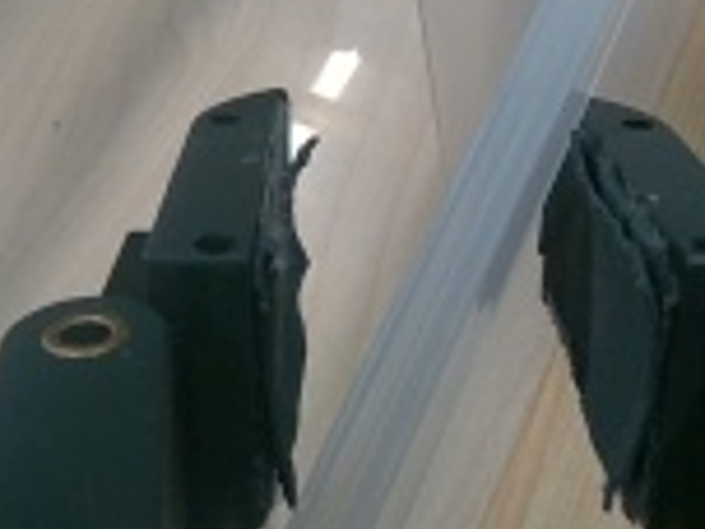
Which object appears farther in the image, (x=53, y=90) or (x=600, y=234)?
(x=53, y=90)

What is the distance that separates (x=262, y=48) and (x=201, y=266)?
0.483ft

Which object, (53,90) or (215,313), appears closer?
(215,313)

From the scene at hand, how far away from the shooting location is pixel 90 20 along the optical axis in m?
0.231

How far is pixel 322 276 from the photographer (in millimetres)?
192

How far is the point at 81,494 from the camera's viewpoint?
0.061 metres

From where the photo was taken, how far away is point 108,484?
0.203 feet

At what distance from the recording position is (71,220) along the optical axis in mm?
206

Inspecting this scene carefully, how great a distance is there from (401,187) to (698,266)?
124 mm

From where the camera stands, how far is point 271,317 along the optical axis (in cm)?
8.5

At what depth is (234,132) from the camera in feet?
0.338

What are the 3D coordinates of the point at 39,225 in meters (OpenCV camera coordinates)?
(-0.064, -0.008, 0.206)

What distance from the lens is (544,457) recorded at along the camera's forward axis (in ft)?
0.558

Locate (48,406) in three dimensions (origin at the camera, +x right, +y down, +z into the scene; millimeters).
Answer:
(-20, 9, 69)

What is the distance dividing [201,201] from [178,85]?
13.5cm

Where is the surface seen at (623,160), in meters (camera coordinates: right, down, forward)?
(0.025, -0.010, 0.094)

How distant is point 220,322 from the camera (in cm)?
8.2

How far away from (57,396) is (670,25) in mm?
173

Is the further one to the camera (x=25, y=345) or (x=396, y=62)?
(x=396, y=62)

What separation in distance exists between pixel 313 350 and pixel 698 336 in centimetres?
11.3

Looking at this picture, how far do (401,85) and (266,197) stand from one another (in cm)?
12.4
